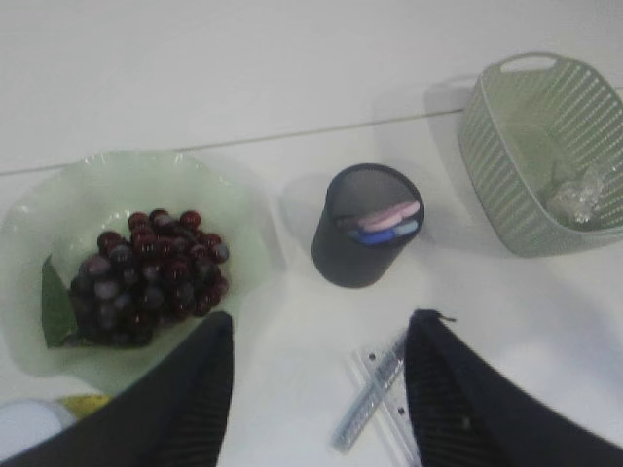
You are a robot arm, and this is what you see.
Q1. Range to the crumpled plastic sheet at column 583, row 193 in centimetres? Number only.
A1. 50.5

Q2. Range to the spot at column 292, row 259 in centimetres? Number only.
A2. 47.3

Q3. Range to the spot at column 506, row 232 in centimetres? Number only.
A3. 48.8

Q4. Range to the spot at column 80, row 200 in centimetres? Number only.
A4. 43.6

Q5. Range to the spot at column 433, row 105 in centimetres? Number only.
A5. 59.2

Q6. Range to the spot at column 391, row 451 in centimetres? Number only.
A6. 40.1

Q7. Which object lies further away from the lens, the spot at column 184, row 233 or the spot at column 283, row 50?
A7. spot at column 283, row 50

Q8. The spot at column 433, row 105 from the crumpled plastic sheet at column 583, row 193, distance in centimetres? Number only.
A8. 19.6

